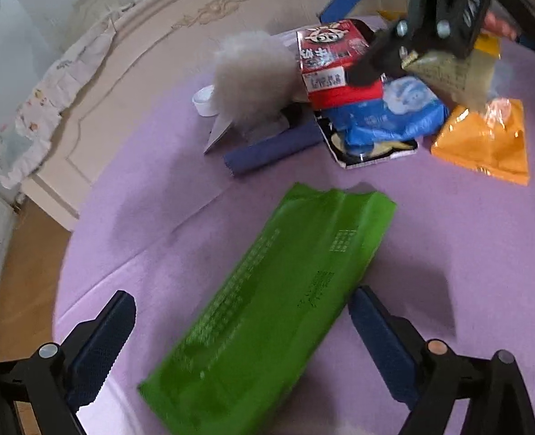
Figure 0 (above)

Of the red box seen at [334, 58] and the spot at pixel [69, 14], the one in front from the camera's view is the red box seen at [334, 58].
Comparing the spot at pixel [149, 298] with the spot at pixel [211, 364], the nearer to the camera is the spot at pixel [211, 364].
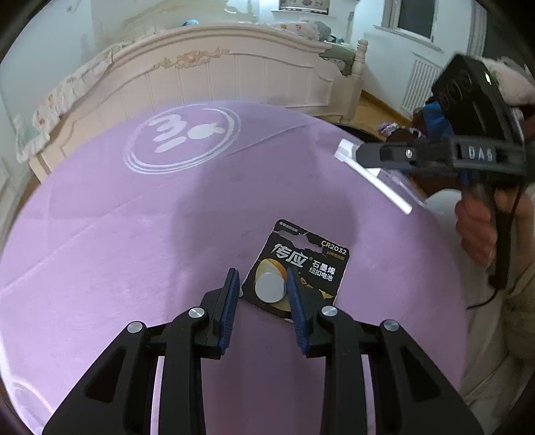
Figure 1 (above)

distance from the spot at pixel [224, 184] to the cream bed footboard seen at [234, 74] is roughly 87 cm
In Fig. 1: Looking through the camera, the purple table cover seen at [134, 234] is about 14 cm away.
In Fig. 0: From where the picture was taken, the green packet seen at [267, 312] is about 11 cm away.
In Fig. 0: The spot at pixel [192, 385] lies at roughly 10 cm from the camera.
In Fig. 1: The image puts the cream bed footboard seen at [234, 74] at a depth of 75 cm.
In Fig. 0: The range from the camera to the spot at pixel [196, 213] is 18 cm.
